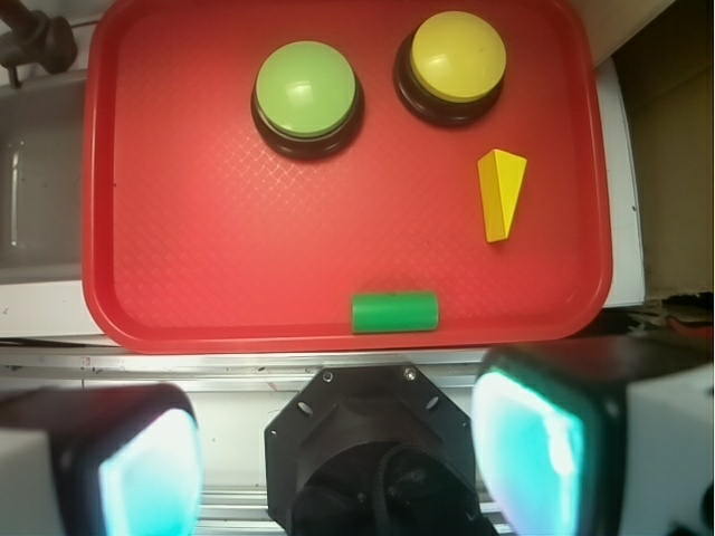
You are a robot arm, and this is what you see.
Of the point at [572, 121] and the point at [482, 42], the shallower in depth is the point at [482, 42].
The segment joining the point at [371, 408] and the point at [656, 213] has a length of 29cm.
Along the camera's viewing axis, the point at [410, 318] is 27cm out.
The z-distance from the camera to the point at [353, 380] is 28cm.
